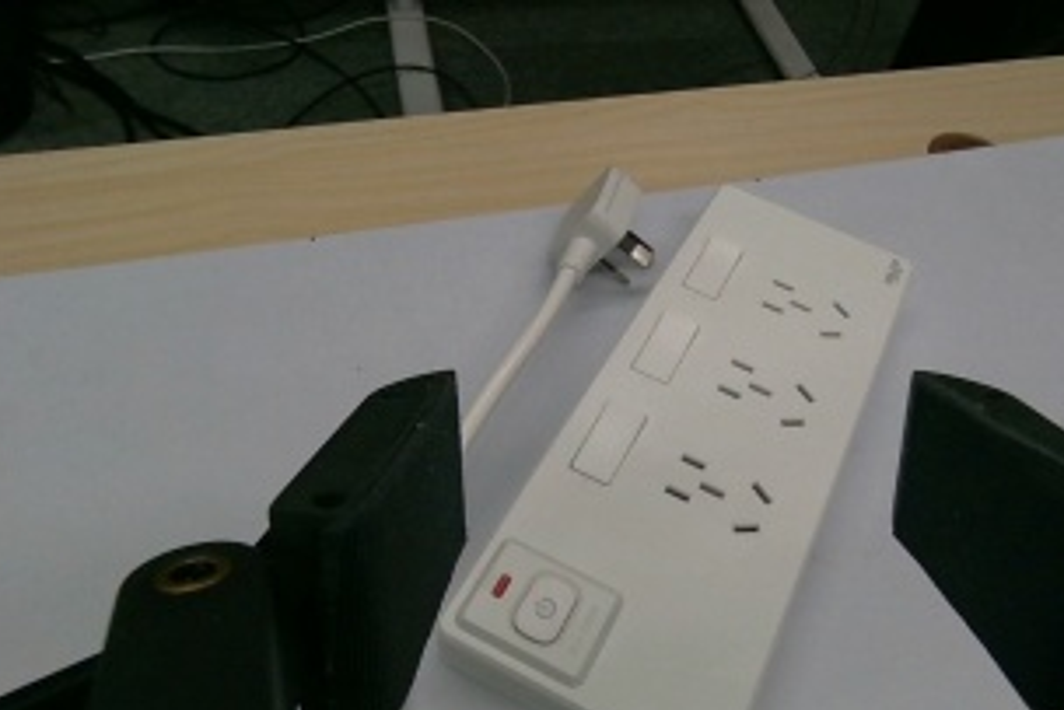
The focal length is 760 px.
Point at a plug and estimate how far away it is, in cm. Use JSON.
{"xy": [596, 239], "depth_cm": 29.1}
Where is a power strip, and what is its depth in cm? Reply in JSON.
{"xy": [610, 617], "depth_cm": 21.1}
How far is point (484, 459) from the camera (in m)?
0.26
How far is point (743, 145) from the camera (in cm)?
40.3
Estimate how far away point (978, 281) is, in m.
0.34
